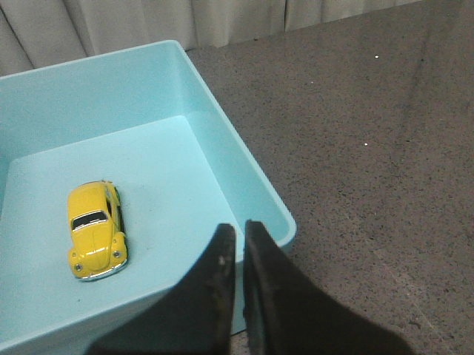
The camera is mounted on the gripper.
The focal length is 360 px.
Relative to the yellow beetle, is steering to the right a move away from or toward it?
Answer: away from
To keep the yellow beetle in the shot while discarding one half, right or left, which half goes?
Answer: right
